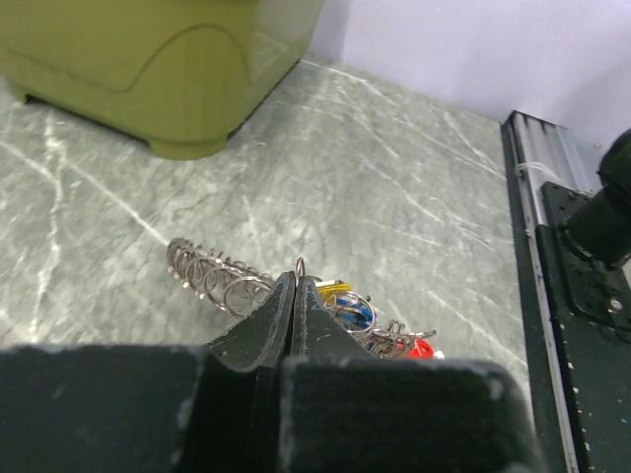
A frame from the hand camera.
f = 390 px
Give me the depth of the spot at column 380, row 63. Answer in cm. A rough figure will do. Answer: Somewhere near 61 cm.
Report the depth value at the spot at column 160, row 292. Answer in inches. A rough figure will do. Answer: About 10 in from the camera.
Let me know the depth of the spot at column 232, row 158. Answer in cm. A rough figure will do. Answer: I'd estimate 38 cm.
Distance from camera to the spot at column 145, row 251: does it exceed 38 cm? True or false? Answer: false
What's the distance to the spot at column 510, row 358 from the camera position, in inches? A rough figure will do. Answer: Looks like 12 in.
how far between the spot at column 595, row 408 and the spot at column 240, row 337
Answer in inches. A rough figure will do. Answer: The distance is about 13 in.
